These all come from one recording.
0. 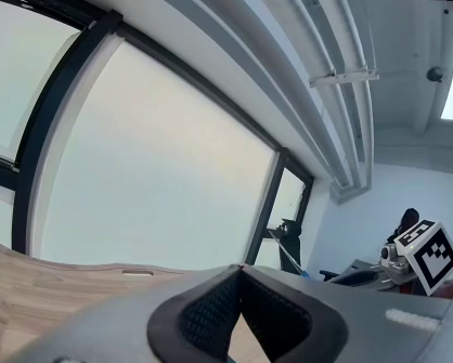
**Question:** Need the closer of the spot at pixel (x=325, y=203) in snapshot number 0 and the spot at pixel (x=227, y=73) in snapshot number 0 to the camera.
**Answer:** spot at pixel (x=227, y=73) in snapshot number 0

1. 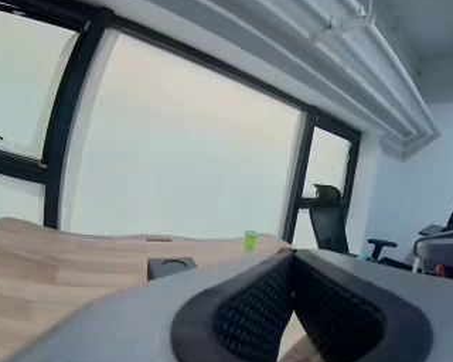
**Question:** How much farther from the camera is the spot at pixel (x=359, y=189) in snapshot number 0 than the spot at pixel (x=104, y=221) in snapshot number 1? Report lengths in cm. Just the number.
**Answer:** 119.7

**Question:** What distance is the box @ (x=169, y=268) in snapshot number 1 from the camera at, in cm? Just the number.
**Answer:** 67.7

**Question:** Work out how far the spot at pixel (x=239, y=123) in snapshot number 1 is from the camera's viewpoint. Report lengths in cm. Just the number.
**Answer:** 152.8

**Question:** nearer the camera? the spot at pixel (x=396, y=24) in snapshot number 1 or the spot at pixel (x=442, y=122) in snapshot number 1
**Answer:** spot at pixel (x=396, y=24) in snapshot number 1

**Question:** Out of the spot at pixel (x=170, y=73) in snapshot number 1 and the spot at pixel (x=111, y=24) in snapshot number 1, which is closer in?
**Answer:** spot at pixel (x=111, y=24) in snapshot number 1

